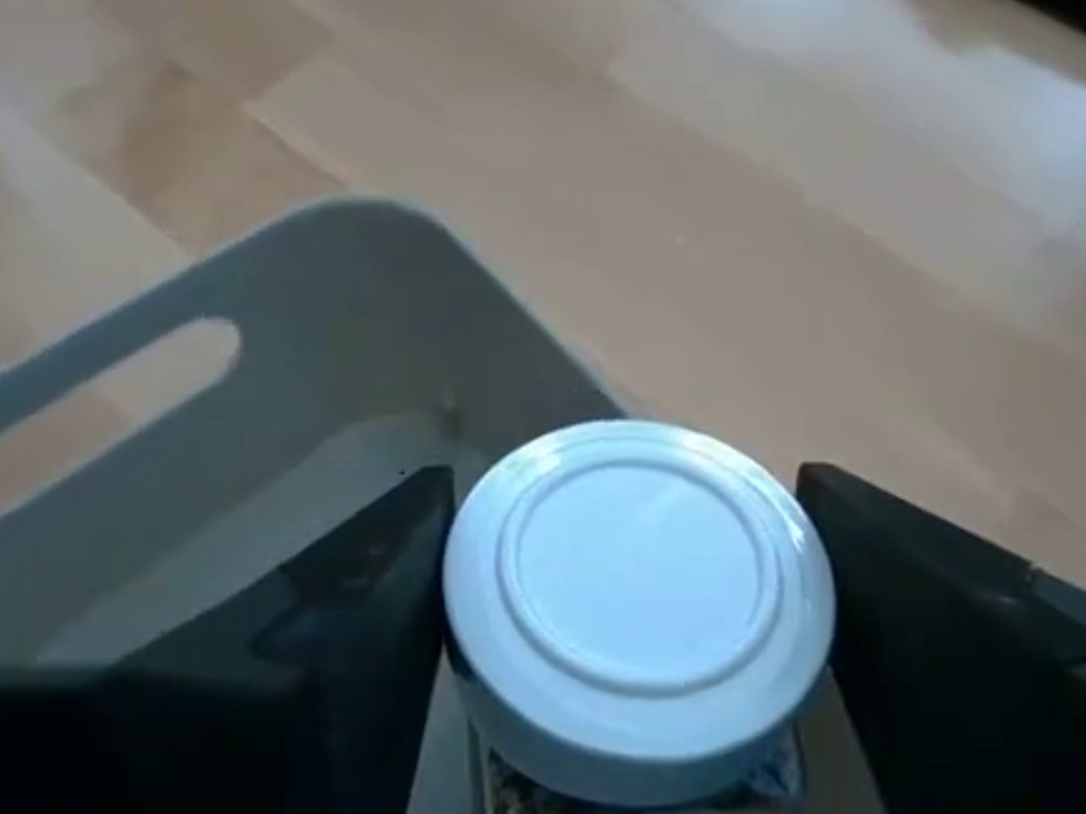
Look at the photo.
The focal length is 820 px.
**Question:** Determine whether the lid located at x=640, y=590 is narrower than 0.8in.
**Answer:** no

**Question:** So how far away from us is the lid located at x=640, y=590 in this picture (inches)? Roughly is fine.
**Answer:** 3

